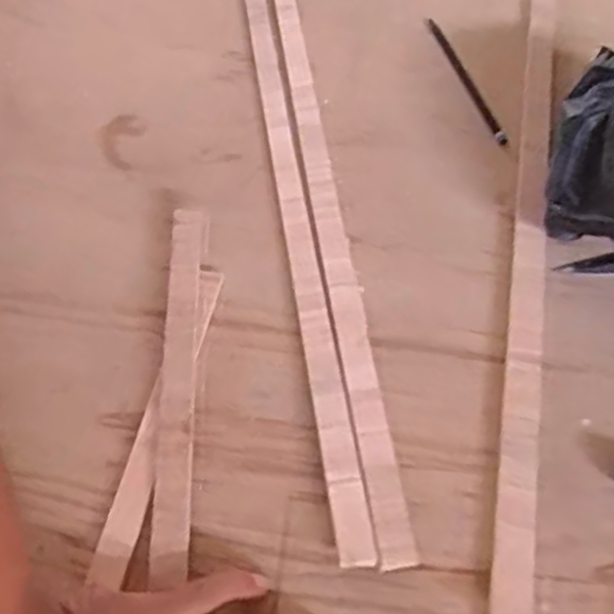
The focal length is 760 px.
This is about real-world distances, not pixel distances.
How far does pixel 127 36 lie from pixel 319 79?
199mm

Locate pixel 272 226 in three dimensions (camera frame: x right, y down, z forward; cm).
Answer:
(-2.8, -6.4, 58.0)

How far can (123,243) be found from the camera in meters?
0.584

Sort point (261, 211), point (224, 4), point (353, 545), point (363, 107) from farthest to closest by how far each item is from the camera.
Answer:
point (224, 4)
point (363, 107)
point (261, 211)
point (353, 545)

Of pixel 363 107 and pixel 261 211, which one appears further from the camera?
pixel 363 107

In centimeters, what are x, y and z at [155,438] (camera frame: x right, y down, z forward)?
(-9.3, 7.7, 47.5)

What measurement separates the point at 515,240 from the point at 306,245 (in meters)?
0.150

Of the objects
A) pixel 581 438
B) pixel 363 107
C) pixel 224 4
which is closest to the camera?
pixel 581 438

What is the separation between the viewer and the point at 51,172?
623 mm

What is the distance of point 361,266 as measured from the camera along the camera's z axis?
56.3 cm

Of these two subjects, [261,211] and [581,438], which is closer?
[581,438]

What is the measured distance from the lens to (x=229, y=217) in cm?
58.7

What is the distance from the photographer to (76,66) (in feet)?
2.222

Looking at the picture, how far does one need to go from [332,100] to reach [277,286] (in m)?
0.204

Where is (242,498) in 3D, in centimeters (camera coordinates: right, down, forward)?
(-4.0, 11.0, 47.7)

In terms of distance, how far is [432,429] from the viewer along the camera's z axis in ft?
1.640

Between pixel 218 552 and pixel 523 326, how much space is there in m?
0.242

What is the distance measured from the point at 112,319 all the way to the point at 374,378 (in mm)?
189

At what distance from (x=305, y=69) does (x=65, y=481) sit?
40.1cm

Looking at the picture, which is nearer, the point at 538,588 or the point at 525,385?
the point at 538,588

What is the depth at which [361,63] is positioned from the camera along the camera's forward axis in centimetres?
68.0

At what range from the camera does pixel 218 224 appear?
583 millimetres

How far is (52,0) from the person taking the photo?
731mm
